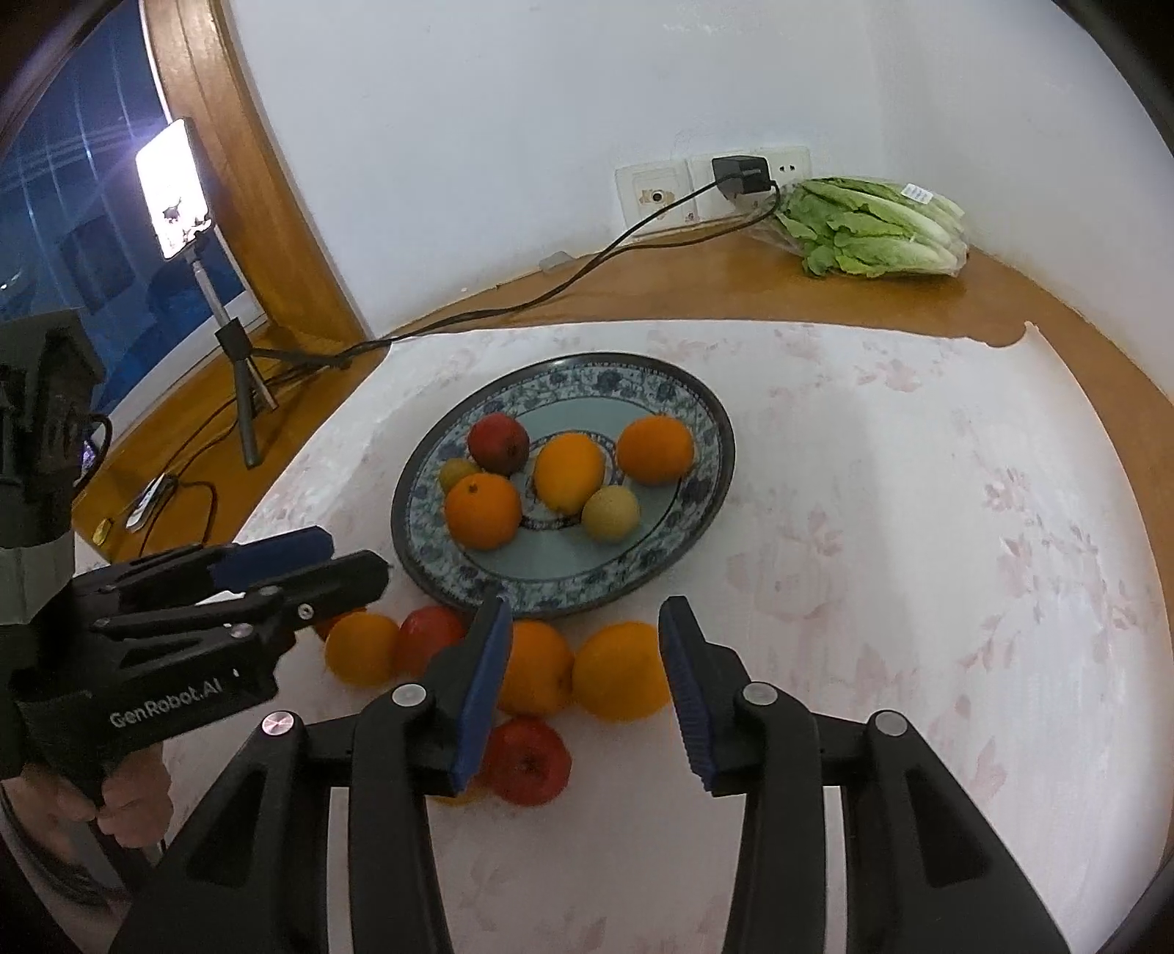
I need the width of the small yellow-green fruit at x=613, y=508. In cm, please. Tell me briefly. 2.5 centimetres
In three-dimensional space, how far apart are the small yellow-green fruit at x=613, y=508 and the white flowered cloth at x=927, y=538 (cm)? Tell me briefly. Around 14.0 centimetres.
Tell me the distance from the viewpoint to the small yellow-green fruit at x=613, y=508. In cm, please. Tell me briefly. Roughly 18.5 centimetres.
